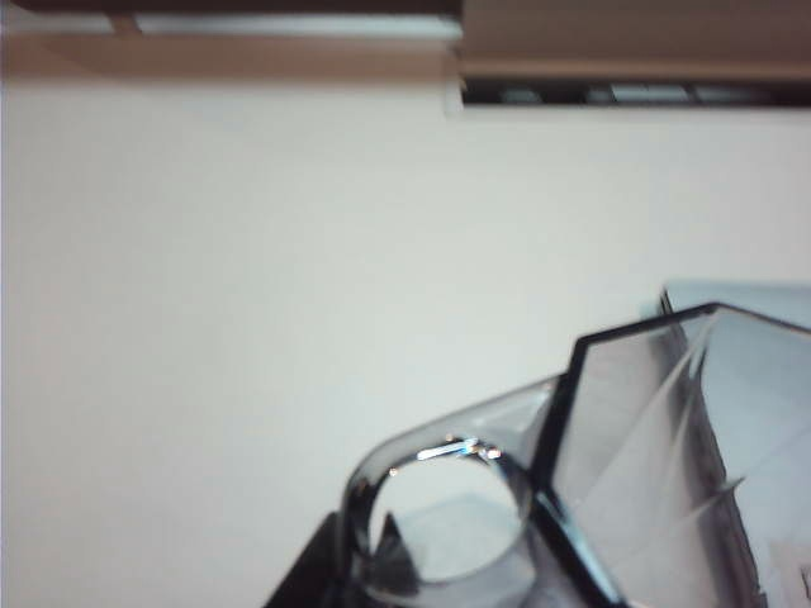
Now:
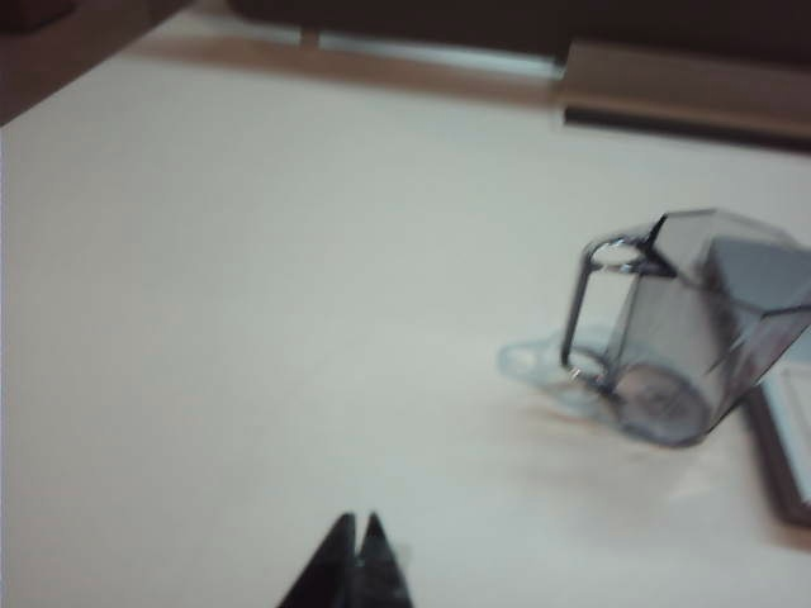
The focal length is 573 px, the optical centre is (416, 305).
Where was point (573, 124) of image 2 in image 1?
[473, 105]
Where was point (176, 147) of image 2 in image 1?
out of view
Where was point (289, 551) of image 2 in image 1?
out of view
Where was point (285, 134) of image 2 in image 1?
[59, 182]
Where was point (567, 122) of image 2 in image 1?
[465, 103]
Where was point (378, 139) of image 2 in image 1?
[194, 170]
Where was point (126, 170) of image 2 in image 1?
out of view
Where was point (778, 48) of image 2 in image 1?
out of view
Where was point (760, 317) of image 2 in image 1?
out of view
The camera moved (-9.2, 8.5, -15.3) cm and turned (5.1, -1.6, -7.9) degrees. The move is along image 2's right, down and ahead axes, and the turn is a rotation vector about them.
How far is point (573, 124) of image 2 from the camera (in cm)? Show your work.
In image 1: (473, 105)
Lens distortion: small
Without the rotation = (473, 105) rotated by (-5.1, 1.6, 7.9) degrees = (510, 170)
Parallax in x = 510 - 573 = -63 px
Pixels from centre = 510 - 416 = 94 px
Depth = (focal length × move right - pixels from centre × move ahead) / parallax = (573 × (-9.2) - 94 × (-15.3)) / (-63) = (-5271.6 - (-1438.2)) / (-63) = -3833.4 / (-63) = 60.8 cm
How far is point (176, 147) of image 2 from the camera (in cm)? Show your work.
In image 1: out of view, so can't triangulate
Depth by eye ≈ 51.9 cm
